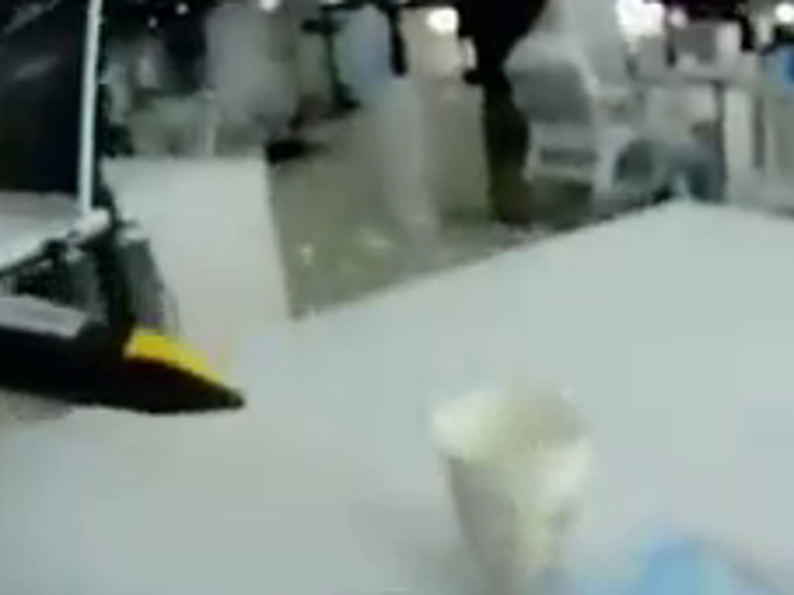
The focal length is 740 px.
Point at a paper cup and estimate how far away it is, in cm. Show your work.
Position in the image: (484, 428)
Edge pixels: (497, 389), (548, 568)
Span in the image = sqrt((548 - 497)^2 + (568 - 389)^2) = 186 px
Actual span ≈ 9.0 cm
Distance from the camera = focal length * actual span / span in the image = 740 * 9.0 / 186 = 35.8 cm
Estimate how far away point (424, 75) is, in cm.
379.2
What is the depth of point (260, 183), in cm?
208.6
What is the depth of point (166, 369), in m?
0.266
